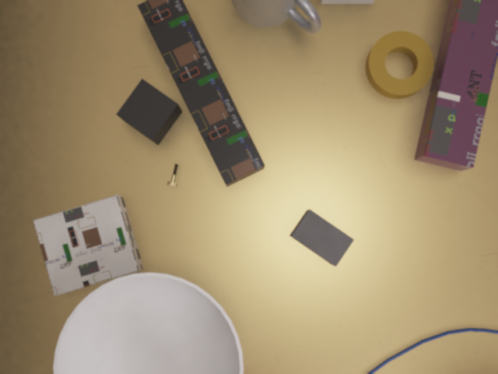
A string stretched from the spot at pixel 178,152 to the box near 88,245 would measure 12.6 cm.
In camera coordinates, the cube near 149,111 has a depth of 60.8 cm.
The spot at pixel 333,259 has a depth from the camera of 60.7 cm.
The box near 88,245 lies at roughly 61.2 cm from the camera.
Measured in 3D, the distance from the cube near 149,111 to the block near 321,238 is 19.9 cm.
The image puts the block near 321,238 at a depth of 60.8 cm.
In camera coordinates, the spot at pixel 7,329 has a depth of 63.7 cm.
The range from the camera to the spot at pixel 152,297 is 62.4 cm.
